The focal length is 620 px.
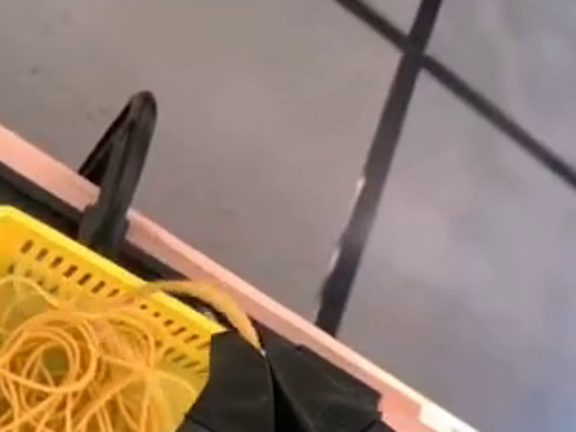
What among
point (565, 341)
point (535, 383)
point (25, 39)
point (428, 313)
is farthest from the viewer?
point (565, 341)

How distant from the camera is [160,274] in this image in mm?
311

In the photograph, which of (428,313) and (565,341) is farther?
(565,341)

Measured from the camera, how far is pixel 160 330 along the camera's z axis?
0.869ft

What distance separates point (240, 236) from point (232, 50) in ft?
1.52

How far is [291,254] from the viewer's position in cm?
136.0

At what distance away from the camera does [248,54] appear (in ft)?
4.89

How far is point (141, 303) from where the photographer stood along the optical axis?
10.10 inches

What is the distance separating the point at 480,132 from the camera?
73.57 inches

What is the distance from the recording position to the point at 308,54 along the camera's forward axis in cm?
160.2

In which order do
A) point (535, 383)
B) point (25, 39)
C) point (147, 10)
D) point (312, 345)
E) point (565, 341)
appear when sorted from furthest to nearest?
1. point (565, 341)
2. point (535, 383)
3. point (147, 10)
4. point (25, 39)
5. point (312, 345)

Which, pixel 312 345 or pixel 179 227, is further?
pixel 179 227

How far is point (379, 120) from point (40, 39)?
85.8 centimetres

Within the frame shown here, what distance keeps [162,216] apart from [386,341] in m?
0.58

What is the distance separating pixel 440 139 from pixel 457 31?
1.341 feet

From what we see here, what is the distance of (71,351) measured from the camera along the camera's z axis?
0.25m

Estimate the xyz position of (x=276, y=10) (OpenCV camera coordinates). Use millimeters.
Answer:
(-36, -509, 1589)

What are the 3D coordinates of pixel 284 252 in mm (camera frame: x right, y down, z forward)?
(-13, 79, 1349)

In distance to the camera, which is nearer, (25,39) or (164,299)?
(164,299)

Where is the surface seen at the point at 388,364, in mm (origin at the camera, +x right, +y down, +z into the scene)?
(219, 331, 1400)

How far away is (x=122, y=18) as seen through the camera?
1329 mm

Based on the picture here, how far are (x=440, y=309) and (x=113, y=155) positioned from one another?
4.450ft

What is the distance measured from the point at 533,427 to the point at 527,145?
0.83 meters
